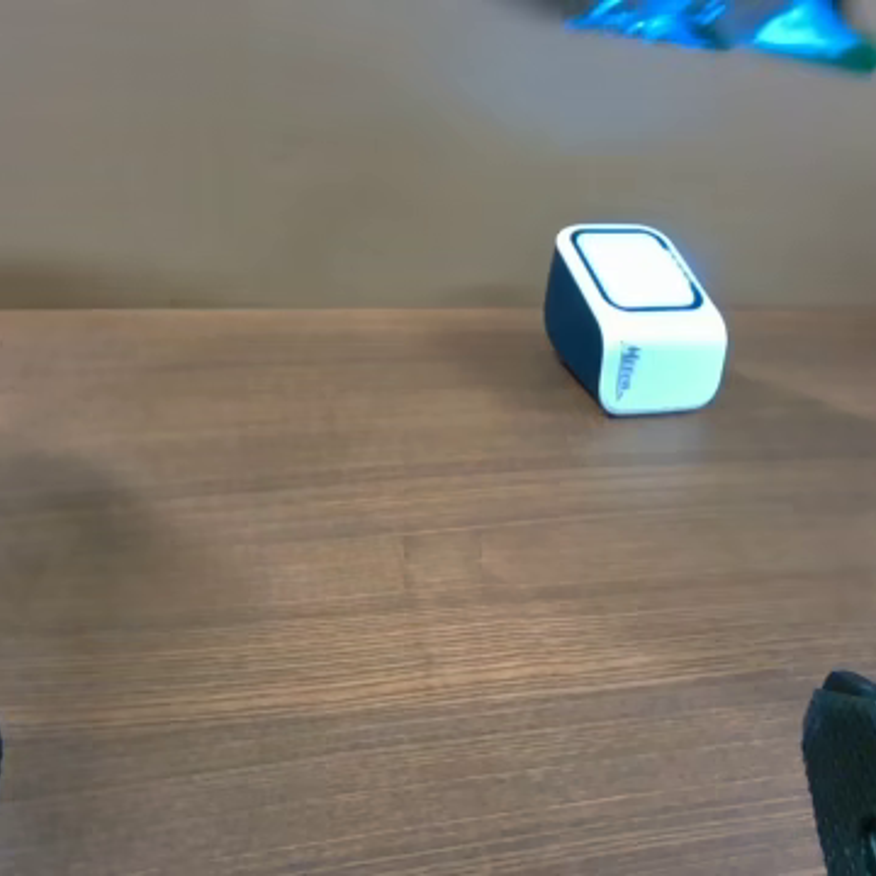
Prompt: In the left-right direction, how far is the white barcode scanner seen at column 633, row 319 from the fingers? Give it in inches. No need to be exact.
Response: The left-right offset of the white barcode scanner seen at column 633, row 319 with respect to the end effector is 5 in to the right.

Prompt: So how far away from us is the white barcode scanner seen at column 633, row 319 in this picture? Give it in inches. No need to be exact.
Response: From the viewpoint of this photo, the white barcode scanner seen at column 633, row 319 is 19 in away.

